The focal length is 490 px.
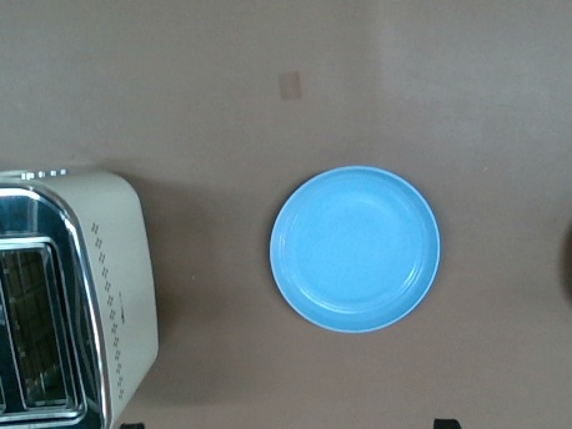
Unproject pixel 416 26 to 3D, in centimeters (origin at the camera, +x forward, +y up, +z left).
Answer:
(54.2, 20.8, -14.5)

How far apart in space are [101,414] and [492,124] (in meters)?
0.509

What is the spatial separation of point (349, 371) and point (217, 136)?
330 mm

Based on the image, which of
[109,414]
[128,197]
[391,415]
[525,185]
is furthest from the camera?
[391,415]

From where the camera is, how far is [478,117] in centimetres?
55.5

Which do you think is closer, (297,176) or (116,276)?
(116,276)

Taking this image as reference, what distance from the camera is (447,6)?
1.766 ft

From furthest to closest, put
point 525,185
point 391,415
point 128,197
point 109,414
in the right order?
point 391,415 → point 525,185 → point 128,197 → point 109,414

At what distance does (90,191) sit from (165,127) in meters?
0.135

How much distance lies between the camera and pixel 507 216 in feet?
1.874

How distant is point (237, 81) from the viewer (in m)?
0.553

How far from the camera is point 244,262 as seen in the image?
58.3 cm

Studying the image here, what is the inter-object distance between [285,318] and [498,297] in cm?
27.0

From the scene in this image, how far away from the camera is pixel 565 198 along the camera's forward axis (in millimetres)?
567

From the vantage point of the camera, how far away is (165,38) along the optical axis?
0.547 m

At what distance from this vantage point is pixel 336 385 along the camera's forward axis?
1.986ft

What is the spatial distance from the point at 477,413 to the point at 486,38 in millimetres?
471

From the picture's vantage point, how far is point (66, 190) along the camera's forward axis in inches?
16.59

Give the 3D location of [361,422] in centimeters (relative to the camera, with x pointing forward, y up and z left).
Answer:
(61.3, -27.4, -9.9)

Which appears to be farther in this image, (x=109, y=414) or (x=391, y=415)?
(x=391, y=415)

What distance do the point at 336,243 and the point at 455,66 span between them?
243mm

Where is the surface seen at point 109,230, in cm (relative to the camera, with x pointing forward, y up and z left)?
(45.6, -1.5, 16.1)

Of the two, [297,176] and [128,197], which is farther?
[297,176]
